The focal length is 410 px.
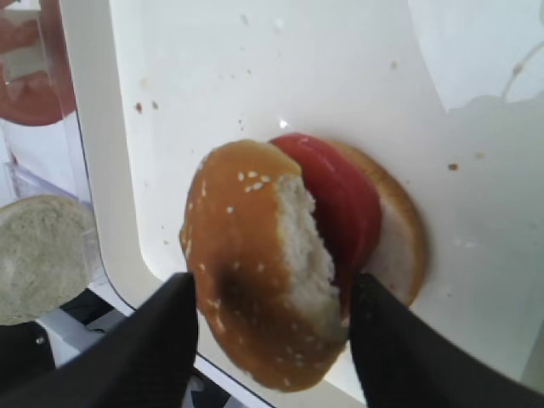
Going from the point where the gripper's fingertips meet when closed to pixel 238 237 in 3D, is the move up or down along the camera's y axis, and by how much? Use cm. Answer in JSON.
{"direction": "up", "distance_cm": 1.9}

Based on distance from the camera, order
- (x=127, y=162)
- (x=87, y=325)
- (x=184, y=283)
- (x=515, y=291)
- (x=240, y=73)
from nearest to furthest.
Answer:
(x=184, y=283) → (x=515, y=291) → (x=240, y=73) → (x=127, y=162) → (x=87, y=325)

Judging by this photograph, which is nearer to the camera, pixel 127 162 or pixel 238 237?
pixel 238 237

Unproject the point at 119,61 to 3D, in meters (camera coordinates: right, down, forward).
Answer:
(-0.089, -0.074, 0.239)

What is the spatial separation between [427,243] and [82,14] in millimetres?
206

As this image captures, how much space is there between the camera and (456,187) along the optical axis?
0.472 feet

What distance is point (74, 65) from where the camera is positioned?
8.95 inches

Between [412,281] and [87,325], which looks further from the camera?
[87,325]

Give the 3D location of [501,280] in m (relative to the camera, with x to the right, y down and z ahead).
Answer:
(0.079, 0.031, 0.145)

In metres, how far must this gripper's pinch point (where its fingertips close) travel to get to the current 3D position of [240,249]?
0.019

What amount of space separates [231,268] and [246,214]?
1.8cm

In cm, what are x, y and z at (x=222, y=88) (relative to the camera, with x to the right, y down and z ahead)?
(-2.5, -4.8, 19.6)

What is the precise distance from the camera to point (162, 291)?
0.104 meters

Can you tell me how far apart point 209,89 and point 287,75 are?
0.157ft

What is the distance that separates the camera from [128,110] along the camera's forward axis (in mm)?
249

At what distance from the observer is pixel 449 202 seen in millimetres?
147

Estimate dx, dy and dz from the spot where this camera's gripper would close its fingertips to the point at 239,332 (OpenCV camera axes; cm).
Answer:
(-1.1, 1.0, 0.8)

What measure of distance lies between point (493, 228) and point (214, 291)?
0.095m

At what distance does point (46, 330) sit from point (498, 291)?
0.411m

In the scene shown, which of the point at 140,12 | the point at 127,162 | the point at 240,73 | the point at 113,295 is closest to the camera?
the point at 240,73

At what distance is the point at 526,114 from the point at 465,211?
0.122 ft

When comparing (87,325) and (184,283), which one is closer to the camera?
(184,283)

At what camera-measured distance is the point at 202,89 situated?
20.4 centimetres

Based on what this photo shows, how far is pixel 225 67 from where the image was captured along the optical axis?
7.51 inches

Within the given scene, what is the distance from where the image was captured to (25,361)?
399mm

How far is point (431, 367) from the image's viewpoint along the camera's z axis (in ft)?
0.238

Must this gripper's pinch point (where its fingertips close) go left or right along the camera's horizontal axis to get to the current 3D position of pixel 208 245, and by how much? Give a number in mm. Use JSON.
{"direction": "left", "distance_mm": 20}
